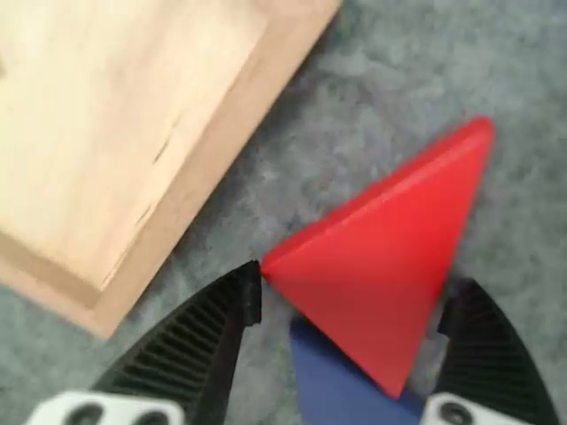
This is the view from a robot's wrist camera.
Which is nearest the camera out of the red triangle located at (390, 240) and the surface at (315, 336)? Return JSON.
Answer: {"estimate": "red triangle located at (390, 240)"}
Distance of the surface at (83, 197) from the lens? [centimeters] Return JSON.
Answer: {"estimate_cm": 12.3}
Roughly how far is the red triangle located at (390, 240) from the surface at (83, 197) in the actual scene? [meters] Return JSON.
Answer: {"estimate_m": 0.093}
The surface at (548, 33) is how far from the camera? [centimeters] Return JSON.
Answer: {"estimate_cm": 9.4}
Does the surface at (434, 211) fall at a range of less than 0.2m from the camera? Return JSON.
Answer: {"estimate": true}
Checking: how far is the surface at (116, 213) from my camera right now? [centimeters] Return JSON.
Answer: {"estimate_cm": 12.5}
